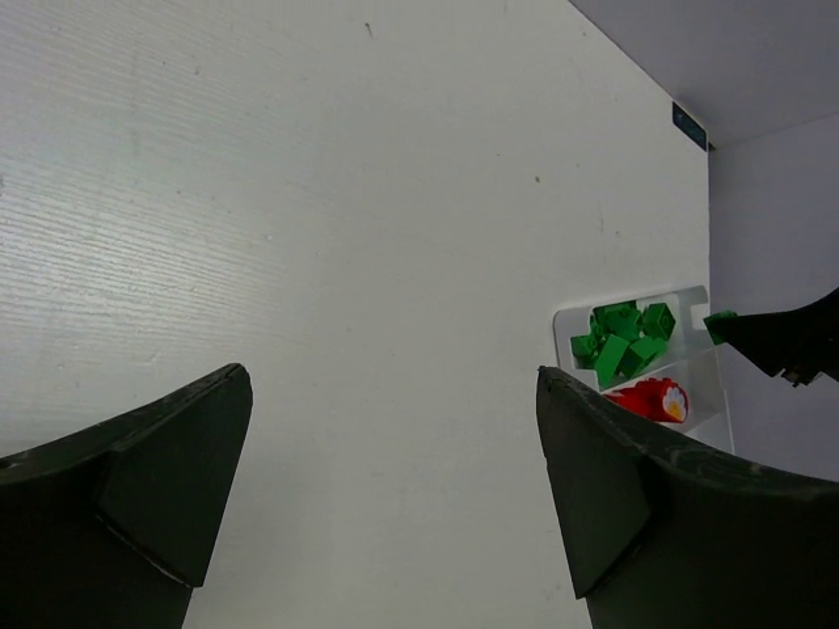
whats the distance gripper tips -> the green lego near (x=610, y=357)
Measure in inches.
Approximately 15.0 in.
